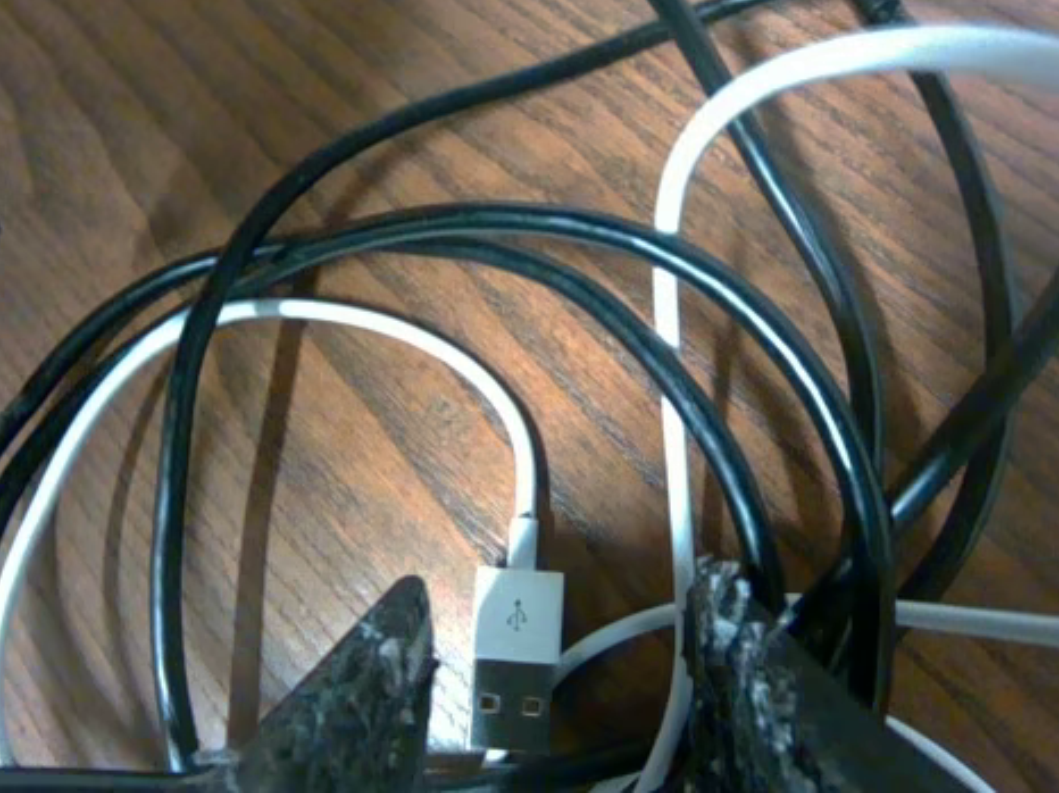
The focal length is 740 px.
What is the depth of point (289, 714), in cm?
6.2
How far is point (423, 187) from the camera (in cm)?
14.4
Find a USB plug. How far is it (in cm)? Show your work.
Location: (517, 591)
Edges: (475, 657), (557, 660)
Size in the image = √((557 − 475)² + (660 − 657)²) = 82 px
True size ≈ 1.2 cm
Depth = focal length × true size ÷ size in the image = 740 × 1.2 ÷ 82 = 10.8 cm
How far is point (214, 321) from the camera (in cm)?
12.9
